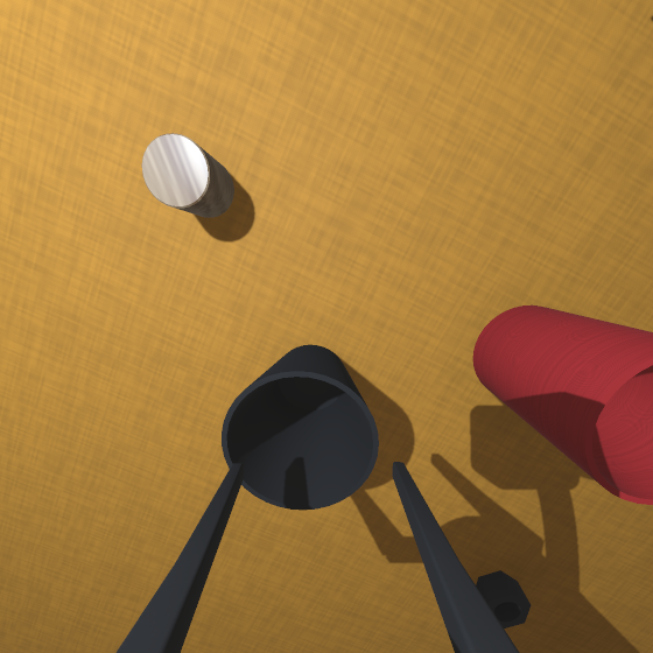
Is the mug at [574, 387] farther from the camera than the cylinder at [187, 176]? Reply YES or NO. NO
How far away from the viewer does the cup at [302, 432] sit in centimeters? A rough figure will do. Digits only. 22
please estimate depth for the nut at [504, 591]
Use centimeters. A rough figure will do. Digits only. 26
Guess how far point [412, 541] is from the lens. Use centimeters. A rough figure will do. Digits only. 27
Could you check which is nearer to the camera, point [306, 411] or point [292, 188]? point [292, 188]
